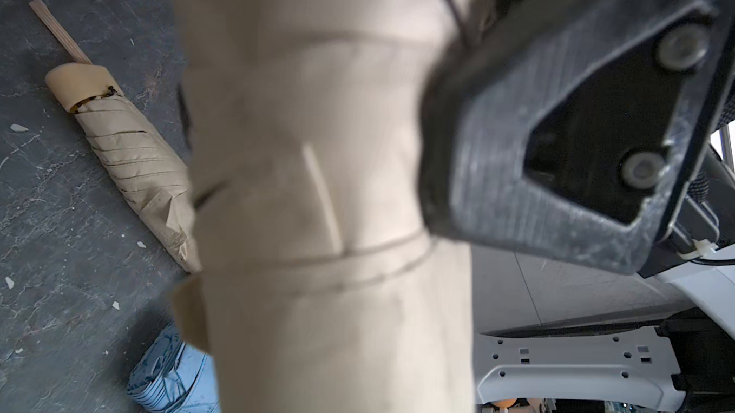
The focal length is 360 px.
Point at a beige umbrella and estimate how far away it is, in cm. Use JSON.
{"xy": [146, 169], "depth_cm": 27.8}
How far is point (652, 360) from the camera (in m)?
0.328
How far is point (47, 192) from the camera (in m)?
0.260
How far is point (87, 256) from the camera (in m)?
0.271
